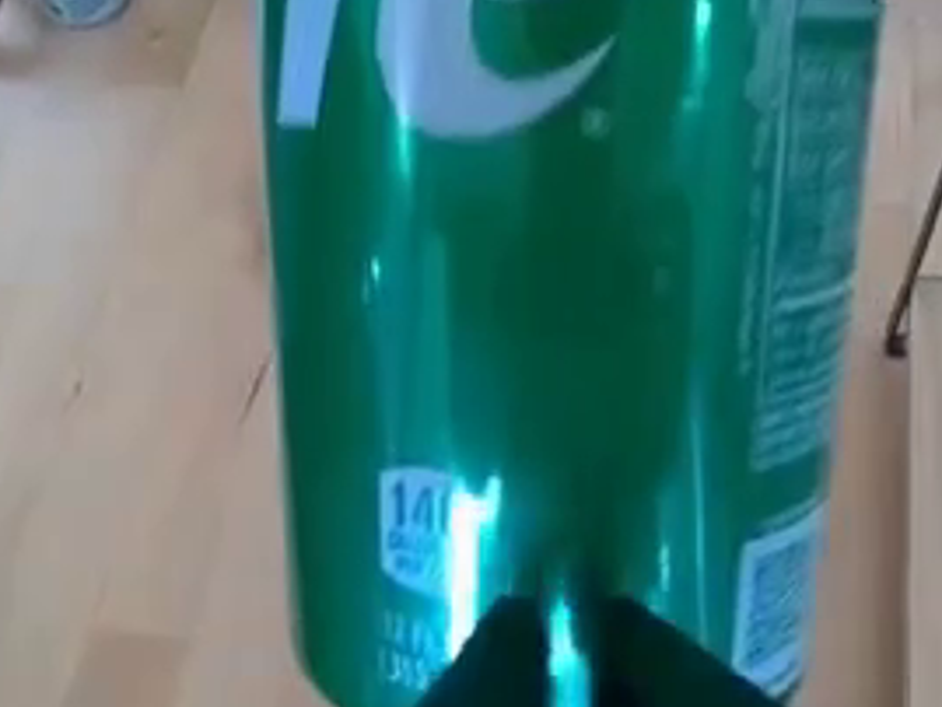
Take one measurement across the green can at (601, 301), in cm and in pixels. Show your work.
Physical size ≈ 6.2 cm
Endpoints: (278, 301), (849, 301)
Size in pixels = 849 - 278 = 571 px
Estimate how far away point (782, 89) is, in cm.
10.6
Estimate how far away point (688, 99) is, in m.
0.10
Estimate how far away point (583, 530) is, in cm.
11.4
